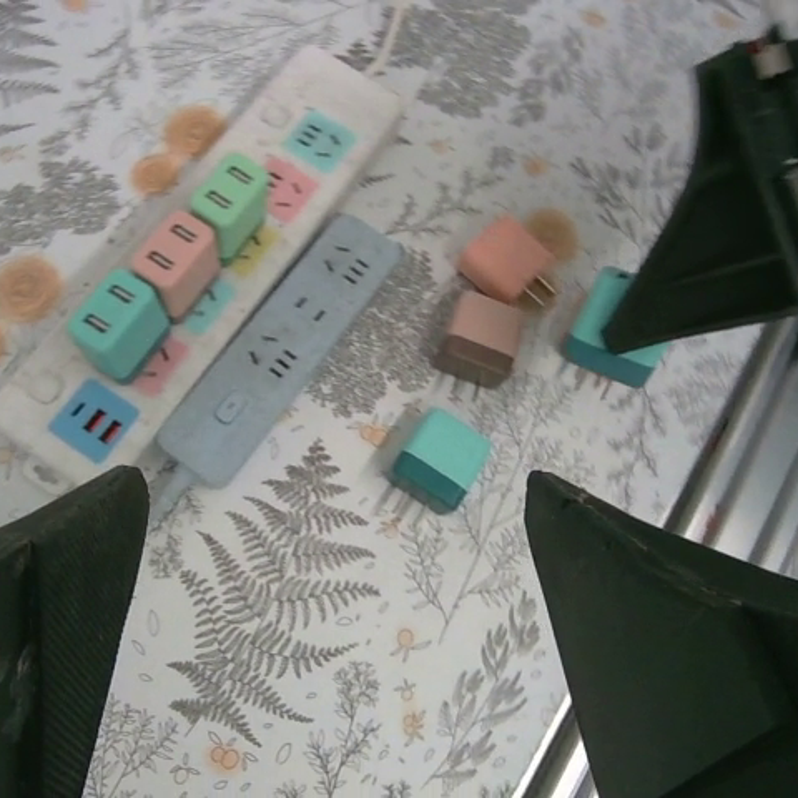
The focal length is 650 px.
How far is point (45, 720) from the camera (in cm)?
10.0
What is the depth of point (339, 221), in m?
0.380
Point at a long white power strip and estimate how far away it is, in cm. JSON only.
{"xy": [359, 92], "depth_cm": 40.3}
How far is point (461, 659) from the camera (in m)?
0.346
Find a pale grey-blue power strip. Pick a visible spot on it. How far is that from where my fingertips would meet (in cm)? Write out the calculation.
Where the fingertips would meet: at (333, 482), depth ≈ 14.9 cm
Pale grey-blue power strip: at (286, 349), depth ≈ 35.5 cm
Forward = object depth - fingertip depth = 35.5 - 14.9 = 20.6 cm
Right of the fingertips ≈ -2.4 cm
Down from the fingertips ≈ -4.6 cm
Total distance = √(forward² + right² + down²) = √(20.6² + (-2.4)² + (-4.6)²) = 21.2 cm
